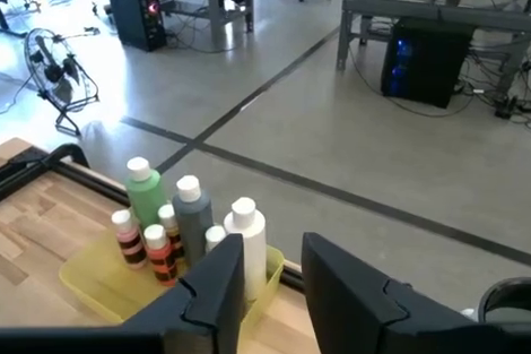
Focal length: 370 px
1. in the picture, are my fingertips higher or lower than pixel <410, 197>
lower
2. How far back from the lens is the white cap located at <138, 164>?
19.3 inches
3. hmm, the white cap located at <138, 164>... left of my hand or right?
left
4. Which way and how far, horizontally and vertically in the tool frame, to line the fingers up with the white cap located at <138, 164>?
6.1 inches left, then 3.4 inches down
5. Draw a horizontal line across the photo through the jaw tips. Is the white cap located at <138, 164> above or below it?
above
